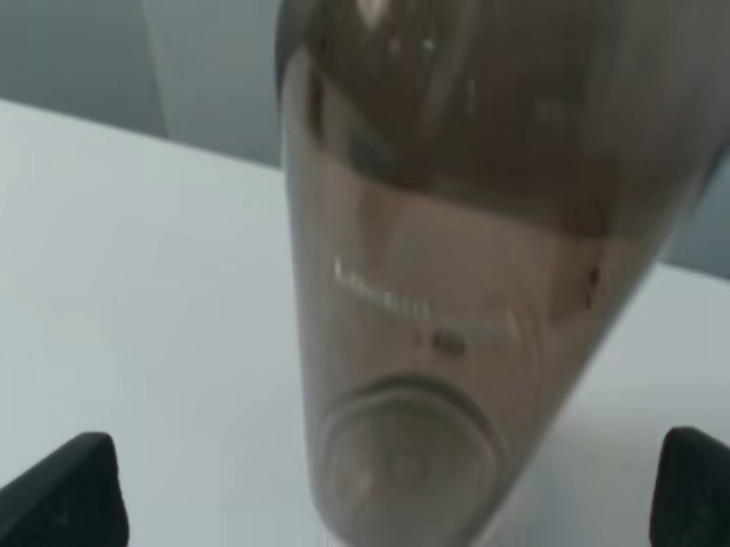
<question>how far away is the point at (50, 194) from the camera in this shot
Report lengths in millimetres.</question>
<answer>It's 298 millimetres away.</answer>
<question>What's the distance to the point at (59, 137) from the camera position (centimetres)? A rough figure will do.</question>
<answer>The camera is 32 centimetres from the point at (59, 137).</answer>
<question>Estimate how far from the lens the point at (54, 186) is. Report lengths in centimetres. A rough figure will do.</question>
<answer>The depth is 30 centimetres.</answer>
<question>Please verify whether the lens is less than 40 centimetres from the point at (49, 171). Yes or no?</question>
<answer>Yes</answer>
